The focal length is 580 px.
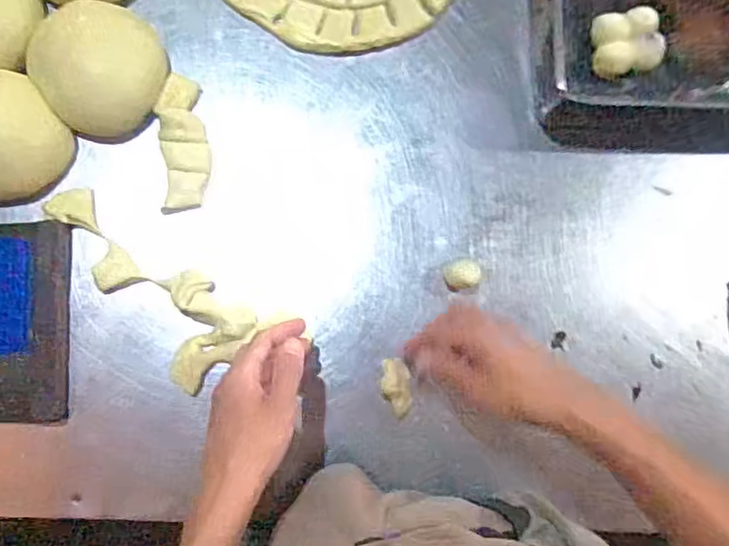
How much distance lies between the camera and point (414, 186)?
606mm

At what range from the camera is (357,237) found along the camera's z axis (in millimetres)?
605

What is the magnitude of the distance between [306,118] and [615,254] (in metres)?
0.339

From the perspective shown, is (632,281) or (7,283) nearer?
(7,283)

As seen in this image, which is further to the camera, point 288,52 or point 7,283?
point 288,52

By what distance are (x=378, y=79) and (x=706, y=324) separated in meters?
0.399

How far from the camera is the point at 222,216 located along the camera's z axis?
58.8 cm

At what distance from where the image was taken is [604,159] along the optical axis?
0.622 m

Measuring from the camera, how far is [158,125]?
0.574 m

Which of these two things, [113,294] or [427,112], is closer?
[113,294]

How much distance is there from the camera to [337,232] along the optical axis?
0.606 m

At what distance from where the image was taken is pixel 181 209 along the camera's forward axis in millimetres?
582

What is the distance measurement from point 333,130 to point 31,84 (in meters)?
0.299

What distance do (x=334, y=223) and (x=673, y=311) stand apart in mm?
340

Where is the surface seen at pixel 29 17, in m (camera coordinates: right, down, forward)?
(-0.334, -0.255, 0.558)

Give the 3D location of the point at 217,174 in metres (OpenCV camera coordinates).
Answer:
(-0.152, -0.102, 0.592)

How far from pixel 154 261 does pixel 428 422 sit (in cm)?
30.9

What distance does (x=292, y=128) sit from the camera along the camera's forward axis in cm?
60.7

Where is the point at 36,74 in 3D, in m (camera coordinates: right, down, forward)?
(-0.319, -0.194, 0.545)

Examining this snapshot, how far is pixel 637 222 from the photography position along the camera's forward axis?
0.618 m

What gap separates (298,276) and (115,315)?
187 mm
